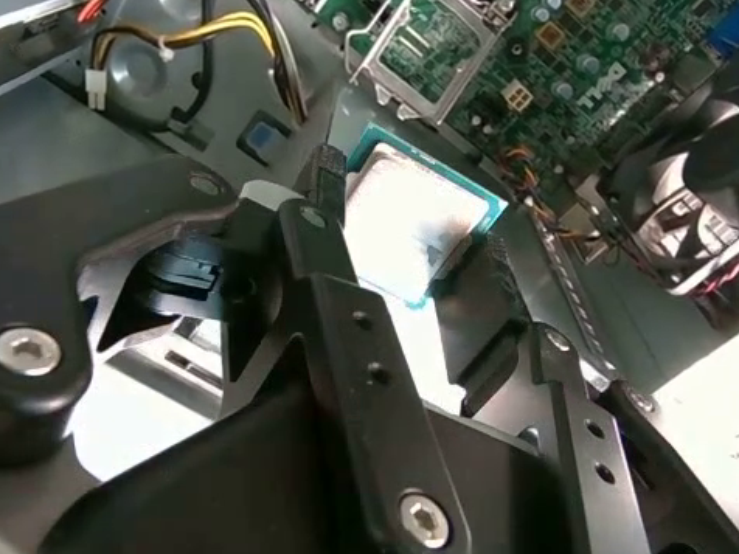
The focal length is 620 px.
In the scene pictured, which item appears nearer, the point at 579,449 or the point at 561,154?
the point at 579,449

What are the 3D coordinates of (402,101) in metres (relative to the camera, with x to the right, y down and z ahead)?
(0.016, -0.083, 0.292)

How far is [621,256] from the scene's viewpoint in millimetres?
297

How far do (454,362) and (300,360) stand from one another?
55 millimetres

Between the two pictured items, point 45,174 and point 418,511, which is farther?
point 45,174

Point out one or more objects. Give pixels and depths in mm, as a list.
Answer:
- cpu (407,208): 146 mm

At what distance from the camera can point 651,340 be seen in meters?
0.24

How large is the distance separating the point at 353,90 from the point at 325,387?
22.6cm

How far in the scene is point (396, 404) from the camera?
0.258 ft

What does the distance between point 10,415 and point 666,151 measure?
27.5cm

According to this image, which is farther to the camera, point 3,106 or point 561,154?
point 561,154

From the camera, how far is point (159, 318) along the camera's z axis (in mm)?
103

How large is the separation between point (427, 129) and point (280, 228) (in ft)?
0.76

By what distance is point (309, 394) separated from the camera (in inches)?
3.24

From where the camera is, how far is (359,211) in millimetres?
145

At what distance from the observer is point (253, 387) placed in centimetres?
9.8

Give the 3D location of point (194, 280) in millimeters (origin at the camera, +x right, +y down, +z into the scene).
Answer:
(-31, 1, 108)

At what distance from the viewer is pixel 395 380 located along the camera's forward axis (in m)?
0.08
